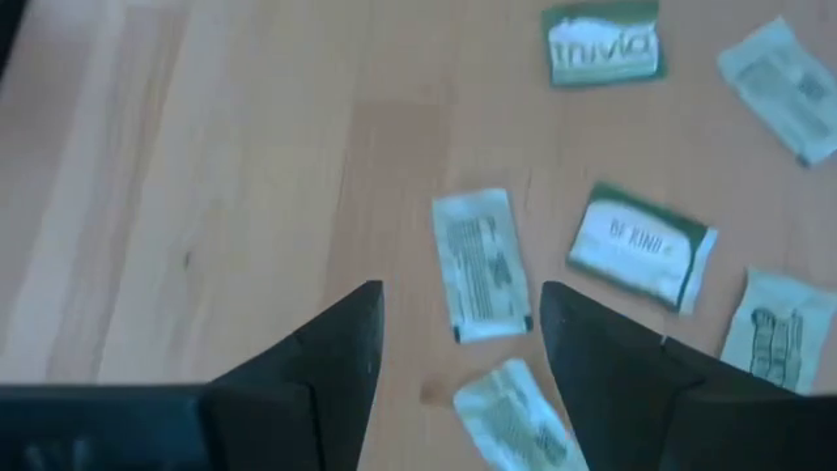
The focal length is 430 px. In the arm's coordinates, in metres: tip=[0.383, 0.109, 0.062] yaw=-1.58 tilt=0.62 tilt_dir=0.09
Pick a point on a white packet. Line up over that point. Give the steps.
White packet: pixel (483, 266)
Where the gripper would land: (455, 320)
Error right in the picture ≈ 0.012 m
Error up in the picture ≈ 0.022 m
Picture right, in the arm's axes = (cos(yaw), sin(yaw)) = (cos(-1.58), sin(-1.58)) = (-0.009, -1.000)
Picture up, in the arm's axes = (-sin(yaw), cos(yaw)) = (1.000, -0.009)
Move = error right · picture right + error up · picture up = 0.012 · (-0.009, -1.000) + 0.022 · (1.000, -0.009) = (0.022, -0.012) m
Goal = tip + move = (0.383, 0.109) + (0.022, -0.012) = (0.405, 0.097) m
Length of the move = √(0.022² + (-0.012)²) = 0.025 m
Lined up before the move (within 0.02 m)? 0.025 ≥ 0.02, so no
